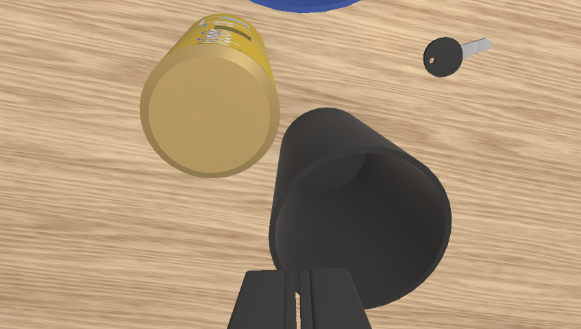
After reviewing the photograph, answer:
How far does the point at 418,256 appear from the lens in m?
0.255

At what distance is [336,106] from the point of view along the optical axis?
33.0 cm

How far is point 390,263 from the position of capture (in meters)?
0.267

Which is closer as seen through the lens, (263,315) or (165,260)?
(263,315)

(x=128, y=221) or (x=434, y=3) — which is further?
(x=128, y=221)

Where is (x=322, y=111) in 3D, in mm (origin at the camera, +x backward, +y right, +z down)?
(-315, 20, -33)

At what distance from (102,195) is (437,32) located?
24.4 centimetres

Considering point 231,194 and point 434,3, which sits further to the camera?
point 231,194

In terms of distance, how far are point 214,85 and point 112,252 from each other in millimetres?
218

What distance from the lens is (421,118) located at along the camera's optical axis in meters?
0.338

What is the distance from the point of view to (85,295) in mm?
366

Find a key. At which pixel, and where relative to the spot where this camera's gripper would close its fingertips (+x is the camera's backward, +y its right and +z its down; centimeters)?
[450,55], offset (-21.7, 10.0, -10.1)

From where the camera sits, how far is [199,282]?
37.0cm

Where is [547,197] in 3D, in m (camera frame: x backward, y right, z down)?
(-0.369, 0.189, 0.024)

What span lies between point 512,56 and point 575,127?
7.4cm

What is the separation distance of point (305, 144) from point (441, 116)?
0.128 meters

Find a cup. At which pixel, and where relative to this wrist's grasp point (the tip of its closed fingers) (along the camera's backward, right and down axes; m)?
(356, 208), offset (-0.216, 0.040, -0.003)

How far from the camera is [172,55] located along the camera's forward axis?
0.181 meters

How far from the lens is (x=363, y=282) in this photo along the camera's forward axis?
10.37 inches

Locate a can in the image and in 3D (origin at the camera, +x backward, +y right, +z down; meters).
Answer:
[212, 99], at (-0.185, -0.029, -0.024)
